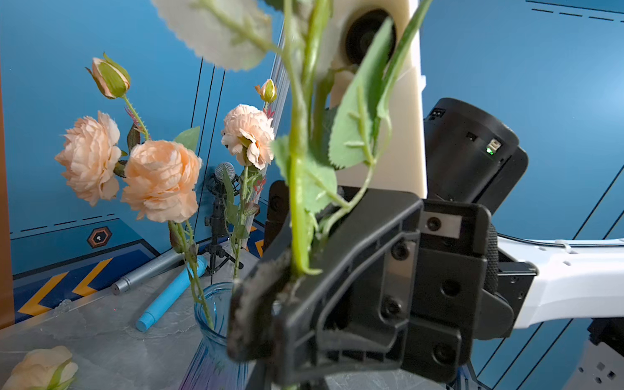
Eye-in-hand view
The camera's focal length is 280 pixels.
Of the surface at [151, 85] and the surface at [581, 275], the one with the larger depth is the surface at [151, 85].
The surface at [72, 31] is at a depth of 383 mm.
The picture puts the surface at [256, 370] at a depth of 80 mm.
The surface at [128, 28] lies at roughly 446 mm from the camera.
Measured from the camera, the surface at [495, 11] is 622 mm away.
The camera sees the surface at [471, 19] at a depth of 639 mm.
